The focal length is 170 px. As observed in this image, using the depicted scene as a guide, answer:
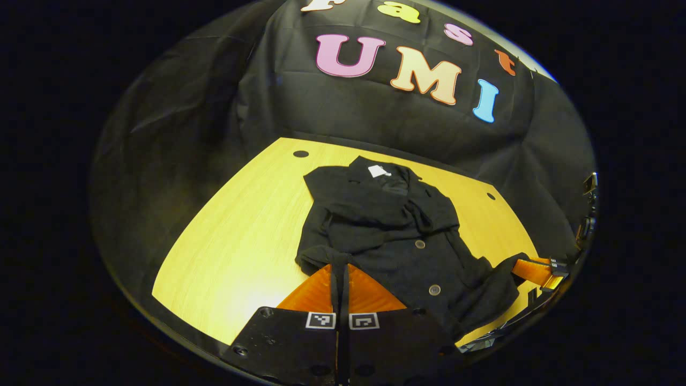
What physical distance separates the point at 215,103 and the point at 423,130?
36.44 inches

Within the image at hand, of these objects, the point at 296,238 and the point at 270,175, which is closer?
the point at 296,238

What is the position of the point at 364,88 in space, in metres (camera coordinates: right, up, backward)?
(0.095, 0.525, -0.600)

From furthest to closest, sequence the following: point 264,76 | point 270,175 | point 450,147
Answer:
1. point 450,147
2. point 264,76
3. point 270,175

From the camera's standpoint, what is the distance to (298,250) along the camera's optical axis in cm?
23.8

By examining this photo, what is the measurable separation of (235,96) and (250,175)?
0.57 m

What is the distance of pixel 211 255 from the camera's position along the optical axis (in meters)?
0.19

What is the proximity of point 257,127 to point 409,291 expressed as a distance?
0.94 meters

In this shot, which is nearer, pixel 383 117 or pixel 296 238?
pixel 296 238

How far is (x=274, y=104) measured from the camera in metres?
0.68

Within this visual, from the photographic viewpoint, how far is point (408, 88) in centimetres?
56.8

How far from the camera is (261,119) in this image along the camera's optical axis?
723 mm

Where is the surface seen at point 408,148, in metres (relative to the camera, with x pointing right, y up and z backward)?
(0.325, 0.263, -0.768)

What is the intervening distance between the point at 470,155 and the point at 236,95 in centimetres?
126.1

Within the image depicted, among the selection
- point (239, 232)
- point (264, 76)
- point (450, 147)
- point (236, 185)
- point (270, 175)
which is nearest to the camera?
point (239, 232)

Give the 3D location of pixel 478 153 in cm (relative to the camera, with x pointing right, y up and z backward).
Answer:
(76.4, 26.5, -70.2)

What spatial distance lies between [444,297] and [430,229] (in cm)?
14.4

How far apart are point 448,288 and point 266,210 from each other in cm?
35.8

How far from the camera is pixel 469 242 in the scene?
0.31 metres

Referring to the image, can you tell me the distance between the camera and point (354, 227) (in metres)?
0.28

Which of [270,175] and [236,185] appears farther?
[270,175]

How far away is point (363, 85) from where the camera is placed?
1.936ft

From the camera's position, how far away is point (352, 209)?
28.4 cm
